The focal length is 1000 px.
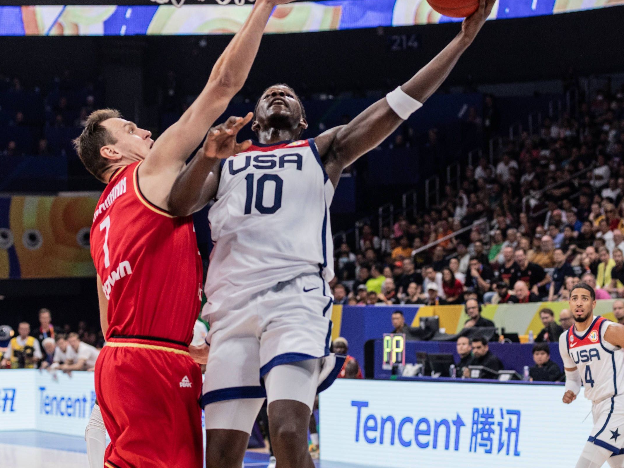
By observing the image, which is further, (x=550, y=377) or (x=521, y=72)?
(x=521, y=72)

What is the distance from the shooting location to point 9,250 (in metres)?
26.6

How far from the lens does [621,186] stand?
18380 millimetres

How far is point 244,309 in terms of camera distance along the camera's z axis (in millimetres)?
4002

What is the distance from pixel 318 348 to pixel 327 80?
26510 millimetres

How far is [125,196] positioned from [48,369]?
13901 millimetres

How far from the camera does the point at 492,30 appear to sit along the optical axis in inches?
1114

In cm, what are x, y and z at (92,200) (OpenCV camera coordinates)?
(-584, -90, 2643)

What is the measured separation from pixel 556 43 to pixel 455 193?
6534 millimetres

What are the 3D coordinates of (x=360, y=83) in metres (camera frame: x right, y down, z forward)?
(1.44, -4.46, 29.60)

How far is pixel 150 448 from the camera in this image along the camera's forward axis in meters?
3.86

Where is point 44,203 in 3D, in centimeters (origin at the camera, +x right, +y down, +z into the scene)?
(-716, -80, 2649)

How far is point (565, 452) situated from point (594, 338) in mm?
2545

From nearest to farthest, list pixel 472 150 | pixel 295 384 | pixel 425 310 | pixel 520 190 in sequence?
pixel 295 384 → pixel 425 310 → pixel 520 190 → pixel 472 150

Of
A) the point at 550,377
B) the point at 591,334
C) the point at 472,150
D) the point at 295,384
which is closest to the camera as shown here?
the point at 295,384

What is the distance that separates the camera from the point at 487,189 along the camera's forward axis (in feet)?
73.6

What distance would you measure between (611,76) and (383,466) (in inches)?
689

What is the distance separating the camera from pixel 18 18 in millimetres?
23480

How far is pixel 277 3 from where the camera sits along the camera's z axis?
3.88 metres

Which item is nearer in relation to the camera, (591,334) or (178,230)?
(178,230)

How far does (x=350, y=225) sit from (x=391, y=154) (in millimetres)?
2121

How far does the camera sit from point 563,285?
48.3 ft

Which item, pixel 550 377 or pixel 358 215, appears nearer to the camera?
pixel 550 377
